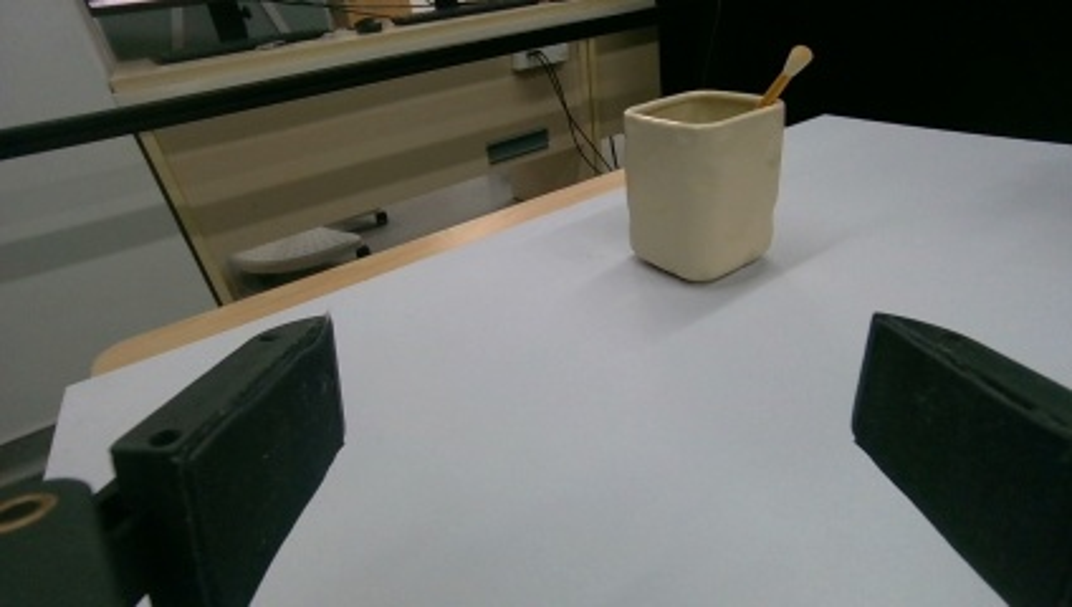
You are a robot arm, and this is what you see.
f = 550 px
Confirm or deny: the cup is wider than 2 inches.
Yes.
